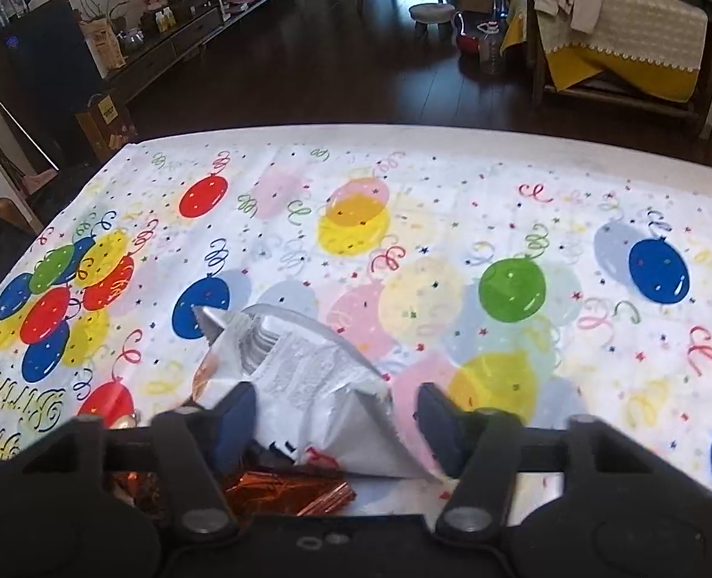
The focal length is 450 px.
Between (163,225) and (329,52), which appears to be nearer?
(163,225)

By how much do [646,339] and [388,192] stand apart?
0.615 feet

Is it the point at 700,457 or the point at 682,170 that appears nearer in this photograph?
the point at 700,457

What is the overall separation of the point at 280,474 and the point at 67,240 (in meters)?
0.303

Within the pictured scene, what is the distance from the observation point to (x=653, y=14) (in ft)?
3.568

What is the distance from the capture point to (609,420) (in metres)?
0.177

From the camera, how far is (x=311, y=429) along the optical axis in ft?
0.495

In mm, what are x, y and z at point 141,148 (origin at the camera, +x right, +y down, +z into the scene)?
(-217, -144, 402)

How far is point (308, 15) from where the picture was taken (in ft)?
9.451

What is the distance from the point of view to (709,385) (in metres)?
0.174

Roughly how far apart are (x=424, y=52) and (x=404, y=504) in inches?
95.54

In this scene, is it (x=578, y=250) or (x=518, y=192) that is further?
(x=518, y=192)

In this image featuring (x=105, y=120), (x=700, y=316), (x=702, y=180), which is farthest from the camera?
(x=105, y=120)

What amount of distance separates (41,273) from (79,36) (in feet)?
6.763

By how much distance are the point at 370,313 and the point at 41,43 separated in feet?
7.044

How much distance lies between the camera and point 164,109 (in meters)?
2.153

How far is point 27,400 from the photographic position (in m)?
0.228

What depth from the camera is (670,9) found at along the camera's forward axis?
104.2 cm

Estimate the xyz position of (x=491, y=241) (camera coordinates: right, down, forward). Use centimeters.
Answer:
(8.0, -2.8, 25.6)

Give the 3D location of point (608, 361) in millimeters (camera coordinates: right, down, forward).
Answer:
(127, 36, 196)

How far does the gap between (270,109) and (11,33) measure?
1.306 meters

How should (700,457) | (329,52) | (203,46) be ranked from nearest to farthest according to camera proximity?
(700,457) < (329,52) < (203,46)

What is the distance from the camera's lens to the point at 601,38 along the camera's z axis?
4.165 feet
